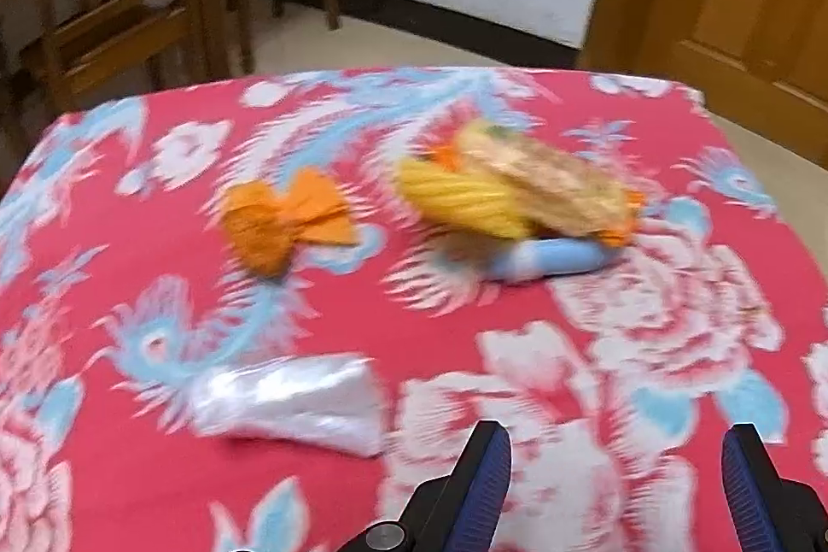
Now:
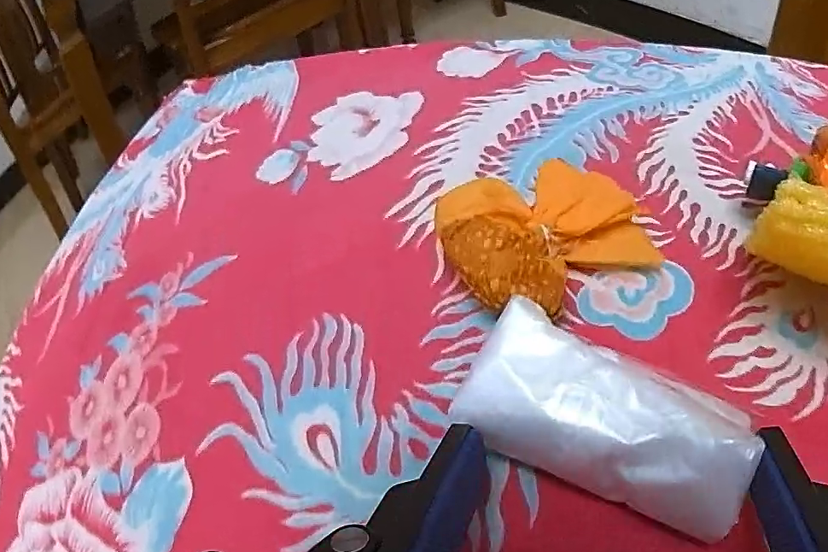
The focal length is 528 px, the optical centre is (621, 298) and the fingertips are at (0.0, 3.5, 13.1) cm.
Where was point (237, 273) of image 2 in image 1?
[107, 256]
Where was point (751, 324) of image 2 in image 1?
[418, 259]
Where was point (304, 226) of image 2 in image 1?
[149, 222]
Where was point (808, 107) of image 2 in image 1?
[514, 106]
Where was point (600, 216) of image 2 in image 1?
[321, 209]
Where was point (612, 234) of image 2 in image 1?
[328, 222]
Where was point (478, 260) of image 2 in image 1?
[234, 237]
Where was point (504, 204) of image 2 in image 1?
[258, 200]
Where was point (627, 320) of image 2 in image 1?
[336, 262]
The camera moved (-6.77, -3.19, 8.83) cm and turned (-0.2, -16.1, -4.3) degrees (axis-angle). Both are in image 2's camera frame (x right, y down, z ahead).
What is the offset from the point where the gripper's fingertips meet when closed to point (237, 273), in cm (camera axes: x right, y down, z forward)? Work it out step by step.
Match in image 1: (107, 256)
Lens distortion: too large to triangulate
Depth ≈ 16.0 cm
Right of the camera ≈ -14.4 cm
Down from the camera ≈ -1.0 cm
From the fingertips = (right, down, depth) − fingertips = (-14.4, -1.0, 16.0) − (0.0, 3.5, 13.1) = (-14.4, -4.5, 2.9) cm
If I closed now, would that point be between the fingertips? no
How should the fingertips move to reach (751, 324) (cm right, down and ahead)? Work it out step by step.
Match in image 1: (418, 259)
Lens distortion: too large to triangulate
Depth ≈ 16.6 cm
Right of the camera = (x − centre x) × depth / focal length = (751 − 621) × 16.6 / 528 = 4.1 cm
Down from the camera = (y − centre y) × depth / focal length = (324 − 298) × 16.6 / 528 = 0.8 cm
From the fingertips = (right, down, depth) − fingertips = (4.1, 0.8, 16.6) − (0.0, 3.5, 13.1) = (4.1, -2.7, 3.5) cm
If I closed now, would that point be between the fingertips? no
